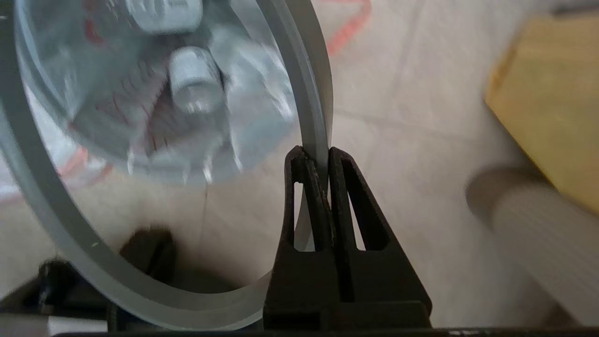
Q: How far from the yellow bag seen at 552,93 is the point at 381,72?
A: 0.252 metres
Q: Would you say the point at 448,183 sits under 1 metre away from the camera?
A: Yes
Q: For the log: distance between the point at 349,104 and the point at 511,79?
A: 0.265 metres
